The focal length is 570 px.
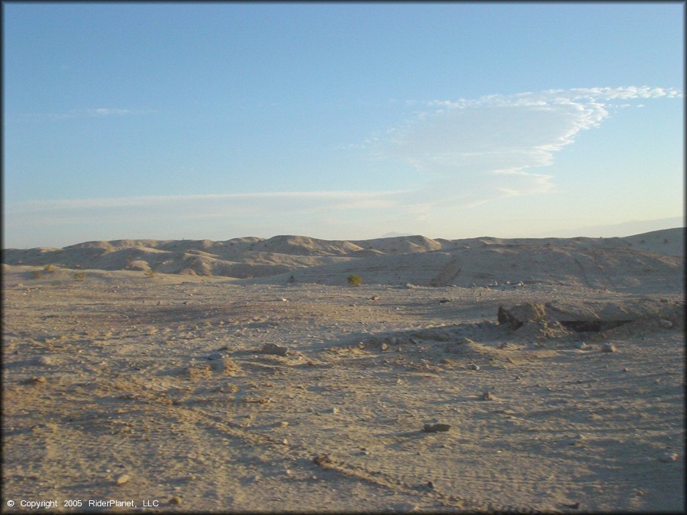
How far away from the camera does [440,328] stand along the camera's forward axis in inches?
448

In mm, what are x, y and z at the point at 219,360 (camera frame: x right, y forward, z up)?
(-1896, 8711, -1577)

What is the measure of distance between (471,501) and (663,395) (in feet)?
12.9

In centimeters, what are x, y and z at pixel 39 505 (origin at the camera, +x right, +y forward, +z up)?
(-236, 443, -193)

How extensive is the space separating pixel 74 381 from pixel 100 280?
17.2 metres

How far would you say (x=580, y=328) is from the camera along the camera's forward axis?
10953 millimetres

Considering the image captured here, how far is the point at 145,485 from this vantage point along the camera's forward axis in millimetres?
4812

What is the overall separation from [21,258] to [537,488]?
54.7 m

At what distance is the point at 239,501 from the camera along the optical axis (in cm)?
453

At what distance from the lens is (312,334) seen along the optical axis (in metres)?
11.0

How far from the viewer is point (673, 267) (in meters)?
23.8

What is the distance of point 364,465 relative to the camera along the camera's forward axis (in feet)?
17.2

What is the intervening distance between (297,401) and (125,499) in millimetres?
2824

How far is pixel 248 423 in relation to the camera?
6297 millimetres

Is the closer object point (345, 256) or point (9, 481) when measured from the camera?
point (9, 481)

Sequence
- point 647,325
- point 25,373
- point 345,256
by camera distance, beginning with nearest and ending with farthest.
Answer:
1. point 25,373
2. point 647,325
3. point 345,256

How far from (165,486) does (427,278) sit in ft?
69.6

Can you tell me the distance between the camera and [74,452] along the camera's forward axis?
17.9 feet

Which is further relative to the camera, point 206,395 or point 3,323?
point 3,323

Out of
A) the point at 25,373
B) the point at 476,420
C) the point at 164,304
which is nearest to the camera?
the point at 476,420

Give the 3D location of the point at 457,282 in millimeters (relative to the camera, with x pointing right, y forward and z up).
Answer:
(4843, 24078, -1065)

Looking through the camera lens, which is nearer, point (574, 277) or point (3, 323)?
point (3, 323)

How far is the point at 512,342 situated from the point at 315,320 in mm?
4180
